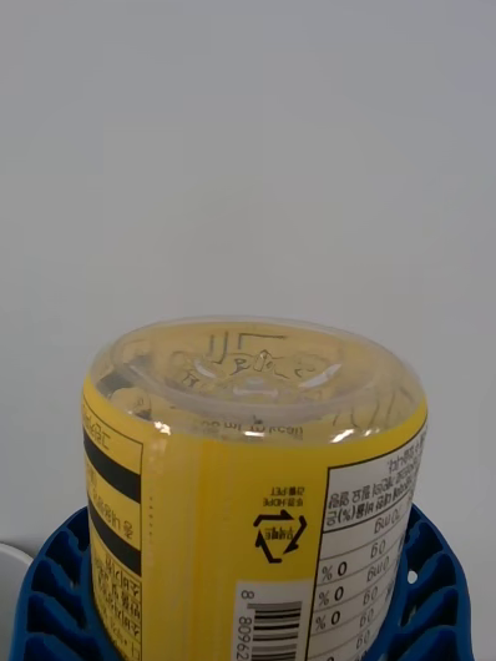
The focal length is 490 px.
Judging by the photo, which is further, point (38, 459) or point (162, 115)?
point (38, 459)

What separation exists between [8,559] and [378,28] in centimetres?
42.6

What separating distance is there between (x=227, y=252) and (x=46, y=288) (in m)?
0.103

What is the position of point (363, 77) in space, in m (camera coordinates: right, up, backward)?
(0.058, 0.128, -0.249)

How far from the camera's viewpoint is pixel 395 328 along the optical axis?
0.295 metres

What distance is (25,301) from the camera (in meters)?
0.274

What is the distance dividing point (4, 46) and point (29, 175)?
59 mm

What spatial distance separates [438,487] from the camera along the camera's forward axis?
1.207 ft

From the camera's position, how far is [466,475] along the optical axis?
0.364 meters

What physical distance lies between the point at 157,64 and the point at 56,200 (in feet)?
0.284

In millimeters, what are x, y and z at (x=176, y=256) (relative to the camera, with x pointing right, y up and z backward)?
(-40, 41, -271)

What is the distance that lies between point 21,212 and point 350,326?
0.195m

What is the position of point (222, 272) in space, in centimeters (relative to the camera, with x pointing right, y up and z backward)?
(-1.4, 3.2, -27.6)

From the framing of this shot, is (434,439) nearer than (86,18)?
No

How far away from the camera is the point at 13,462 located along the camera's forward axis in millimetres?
336

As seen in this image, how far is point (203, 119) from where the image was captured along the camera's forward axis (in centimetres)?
25.2

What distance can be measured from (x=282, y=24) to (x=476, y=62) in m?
0.099

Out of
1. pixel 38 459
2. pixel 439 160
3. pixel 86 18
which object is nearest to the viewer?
pixel 86 18

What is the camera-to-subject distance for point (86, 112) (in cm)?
24.7

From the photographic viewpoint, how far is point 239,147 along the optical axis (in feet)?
0.846

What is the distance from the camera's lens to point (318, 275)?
280 mm

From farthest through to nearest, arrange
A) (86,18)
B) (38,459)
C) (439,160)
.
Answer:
(38,459) > (439,160) > (86,18)

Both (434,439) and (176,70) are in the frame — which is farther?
(434,439)
